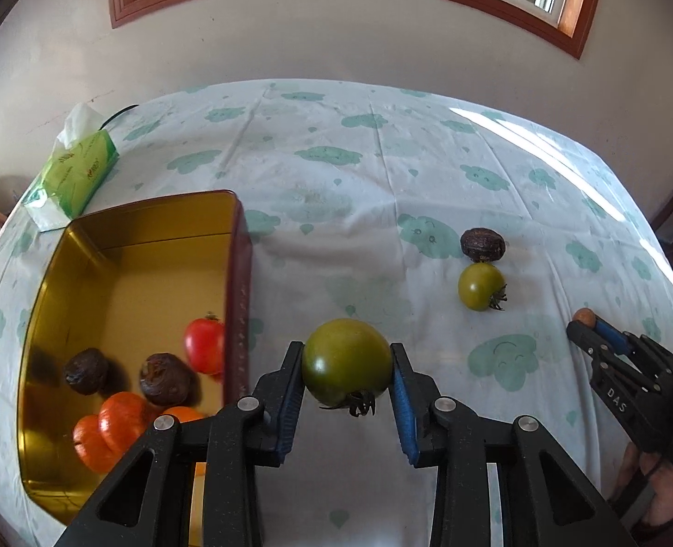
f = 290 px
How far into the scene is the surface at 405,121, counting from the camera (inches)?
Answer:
~13.9 inches
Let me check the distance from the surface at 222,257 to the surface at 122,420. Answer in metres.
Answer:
~0.141 metres
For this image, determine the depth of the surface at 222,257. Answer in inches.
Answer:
~8.2 inches
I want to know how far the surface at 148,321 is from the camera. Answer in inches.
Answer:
~6.9 inches
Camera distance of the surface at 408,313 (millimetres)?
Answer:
~194 millimetres
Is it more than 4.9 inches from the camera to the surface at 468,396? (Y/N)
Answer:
Y
